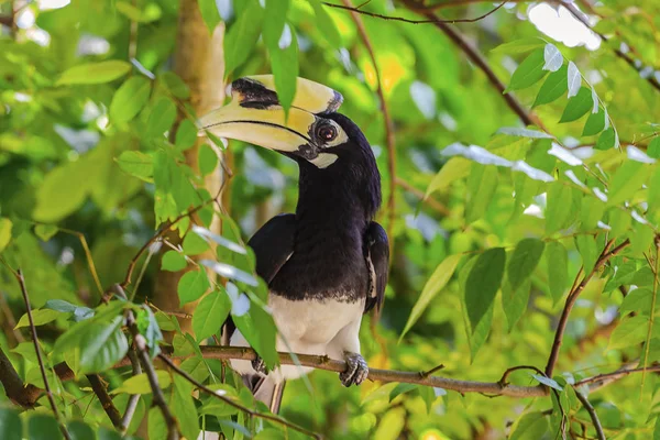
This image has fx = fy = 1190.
How far is the thin twig near column 652, row 307 away from the hornbill near column 319, row 230? Answer: 0.42 meters
The hornbill near column 319, row 230 vs the thin twig near column 652, row 307: is the first one farther from the camera? Answer: Yes
If you stretched a string from the tree branch near column 574, row 298 straight to the surface at column 344, row 132, how long would it be? Answer: 0.34 meters
What is the depth value of the tree branch near column 574, row 298? Answer: 1.13 meters
Measure how far the surface at column 272, row 112 and the surface at column 309, row 226 are from each other. Answer: 0.18 meters
How far away does the surface at column 309, row 226 sit from the point where this was shot? Answer: 1.35 meters
